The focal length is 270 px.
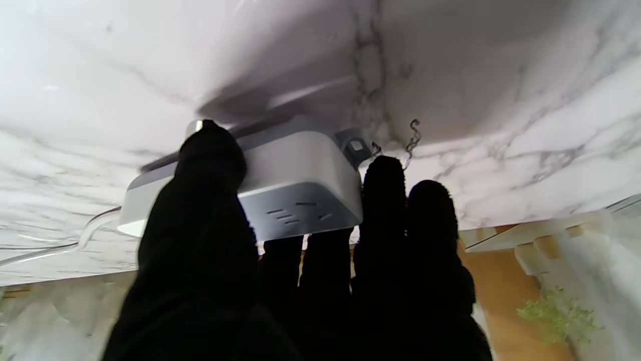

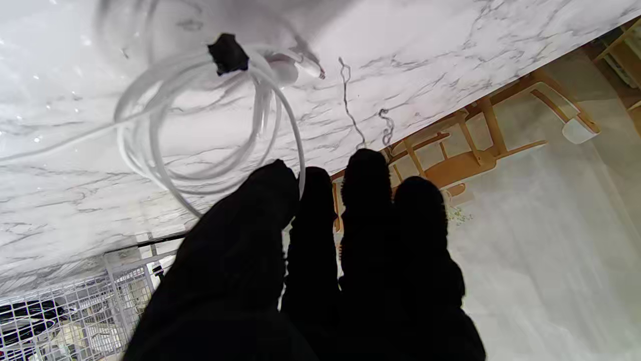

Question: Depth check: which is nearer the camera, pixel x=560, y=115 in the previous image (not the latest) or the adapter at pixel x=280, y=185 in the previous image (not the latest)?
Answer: the adapter at pixel x=280, y=185 in the previous image (not the latest)

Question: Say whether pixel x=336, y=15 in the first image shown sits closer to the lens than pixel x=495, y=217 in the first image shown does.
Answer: yes

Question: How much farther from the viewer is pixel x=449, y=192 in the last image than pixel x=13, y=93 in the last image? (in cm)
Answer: 55.1cm more distance.

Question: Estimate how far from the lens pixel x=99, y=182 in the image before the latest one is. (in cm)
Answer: Approximately 14.6cm.

